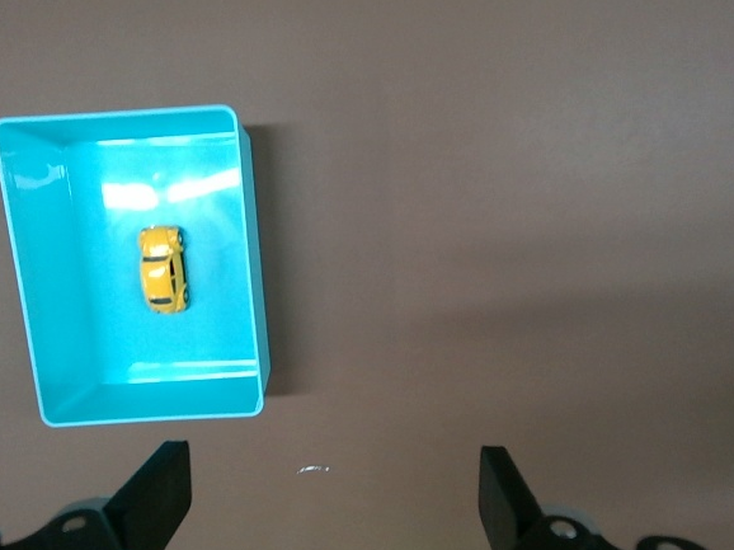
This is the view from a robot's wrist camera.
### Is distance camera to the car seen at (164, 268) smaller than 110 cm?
yes

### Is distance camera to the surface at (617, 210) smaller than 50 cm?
no

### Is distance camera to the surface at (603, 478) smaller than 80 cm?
yes

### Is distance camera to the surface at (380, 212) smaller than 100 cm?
yes

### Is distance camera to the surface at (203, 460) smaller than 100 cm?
yes

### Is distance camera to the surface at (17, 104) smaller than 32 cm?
no

